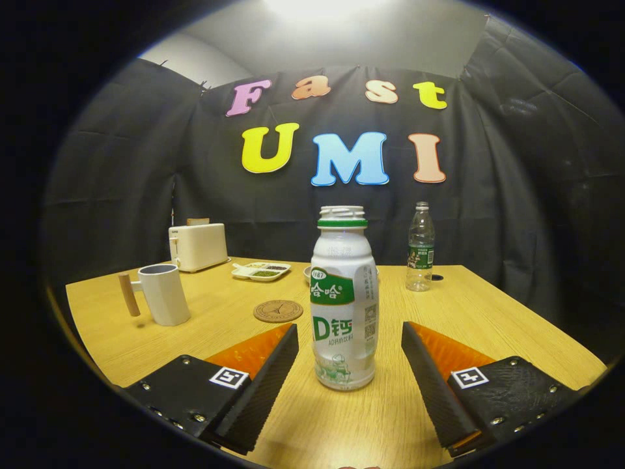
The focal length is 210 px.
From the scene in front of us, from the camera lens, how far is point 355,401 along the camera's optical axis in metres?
0.134

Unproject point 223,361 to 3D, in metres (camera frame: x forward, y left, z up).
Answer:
(0.085, 0.051, -0.074)

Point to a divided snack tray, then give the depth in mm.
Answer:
(260, 270), 625 mm

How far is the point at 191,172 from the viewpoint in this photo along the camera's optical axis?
1141 millimetres

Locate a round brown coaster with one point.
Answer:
[278,311]

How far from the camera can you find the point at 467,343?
190 mm

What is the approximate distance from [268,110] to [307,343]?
1.287m

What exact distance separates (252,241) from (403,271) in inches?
28.87

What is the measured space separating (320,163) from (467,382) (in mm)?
1018

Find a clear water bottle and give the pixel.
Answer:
[420, 247]

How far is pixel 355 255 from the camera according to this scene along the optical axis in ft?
0.457

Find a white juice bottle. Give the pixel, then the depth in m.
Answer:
[344,299], 0.135 m

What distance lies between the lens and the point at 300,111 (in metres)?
0.986

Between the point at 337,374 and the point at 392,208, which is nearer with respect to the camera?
the point at 337,374

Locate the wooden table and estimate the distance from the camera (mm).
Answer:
(505, 326), 195 mm

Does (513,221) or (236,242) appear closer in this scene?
(513,221)

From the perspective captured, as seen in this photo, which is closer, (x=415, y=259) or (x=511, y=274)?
(x=415, y=259)

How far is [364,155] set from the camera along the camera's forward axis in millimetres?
909

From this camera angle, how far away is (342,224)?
0.142 metres

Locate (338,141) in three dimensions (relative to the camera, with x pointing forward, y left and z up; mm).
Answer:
(938, -107, 519)

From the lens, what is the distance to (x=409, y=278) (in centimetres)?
44.9

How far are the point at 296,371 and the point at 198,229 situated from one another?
0.685 m

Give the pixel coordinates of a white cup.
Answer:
[165, 294]
